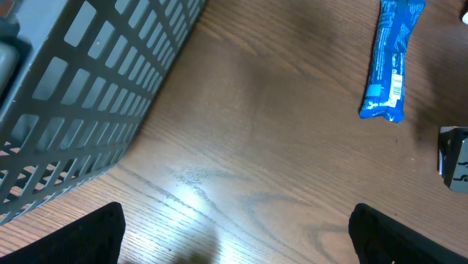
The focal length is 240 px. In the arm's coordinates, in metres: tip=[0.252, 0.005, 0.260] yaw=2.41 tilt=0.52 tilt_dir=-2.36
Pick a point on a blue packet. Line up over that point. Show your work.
Blue packet: pixel (400, 11)
Spot straight below the gripper: (229, 165)
Gap right in the picture ≈ 0.256 m
Gap up in the picture ≈ 0.235 m
Picture right, in the arm's axes = (cos(yaw), sin(yaw)) = (cos(2.41), sin(2.41)) = (-0.744, 0.668)
Picture up, in the arm's axes = (-sin(yaw), cos(yaw)) = (-0.668, -0.744)
Move = gap right · picture right + gap up · picture up = 0.256 · (-0.744, 0.668) + 0.235 · (-0.668, -0.744) = (-0.347, -0.004) m
Target = tip + move = (0.252, 0.005) + (-0.347, -0.004) = (-0.095, 0.001) m
Distance to move = √((-0.347)² + (-0.004)²) = 0.347 m
Lined up before moving (within 0.02 m)? 0.347 ≥ 0.02, so no
